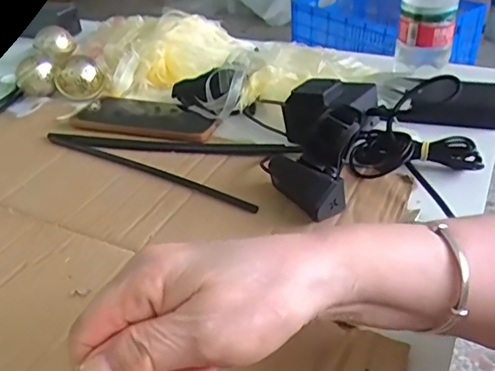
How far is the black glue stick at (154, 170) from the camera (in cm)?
52.2
